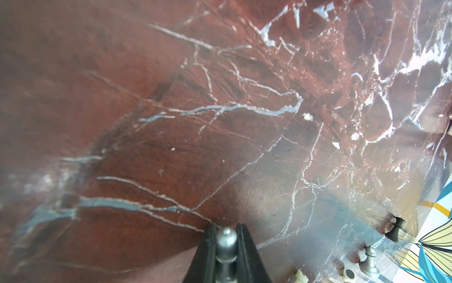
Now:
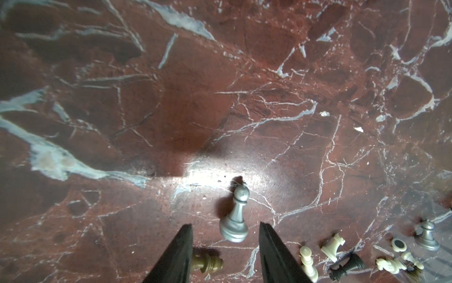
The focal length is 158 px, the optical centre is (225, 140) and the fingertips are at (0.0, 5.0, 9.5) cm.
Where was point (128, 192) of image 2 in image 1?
out of view
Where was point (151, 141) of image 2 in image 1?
out of view
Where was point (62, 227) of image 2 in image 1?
out of view
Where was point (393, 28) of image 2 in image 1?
[379, 36]
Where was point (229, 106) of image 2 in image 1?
[178, 62]
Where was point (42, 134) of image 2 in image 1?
out of view
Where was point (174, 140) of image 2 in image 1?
[36, 101]
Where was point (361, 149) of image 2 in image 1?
[334, 169]
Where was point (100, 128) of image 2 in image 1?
out of view
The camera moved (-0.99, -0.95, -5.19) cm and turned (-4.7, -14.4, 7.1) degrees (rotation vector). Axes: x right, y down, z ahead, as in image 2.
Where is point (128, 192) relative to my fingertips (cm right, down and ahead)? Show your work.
In image 1: out of view, so can't triangulate
Depth ≈ 11.6 cm
Right of the camera ≈ -7.1 cm
Down from the camera ≈ 3.6 cm
From the fingertips = (right, down, depth) − fingertips = (-7.1, 3.6, 11.6) − (0.0, 5.0, 9.5) = (-7.1, -1.4, 2.1) cm
Would the fingertips close on that exact spot? no
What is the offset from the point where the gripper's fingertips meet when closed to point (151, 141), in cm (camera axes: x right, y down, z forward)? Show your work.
In image 1: out of view, so can't triangulate
Depth ≈ 11.0 cm
Right of the camera = (x − centre x) × depth ÷ focal length = (151 − 225) × 11.0 ÷ 158 = -5.2 cm
Down from the camera = (y − centre y) × depth ÷ focal length = (141 − 140) × 11.0 ÷ 158 = 0.1 cm
From the fingertips = (right, down, depth) − fingertips = (-5.2, 0.1, 11.0) − (0.0, 5.0, 9.5) = (-5.2, -4.9, 1.5) cm
Would the fingertips close on that exact spot? no
